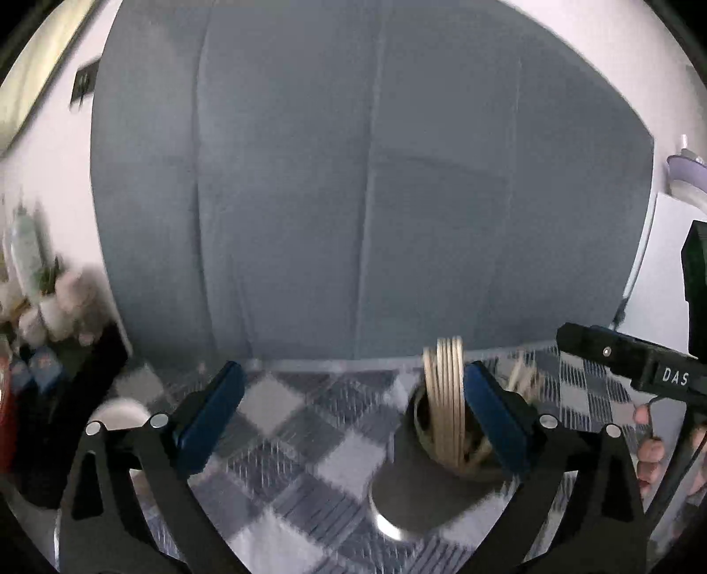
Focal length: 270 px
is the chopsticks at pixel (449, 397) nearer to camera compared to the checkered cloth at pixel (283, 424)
yes
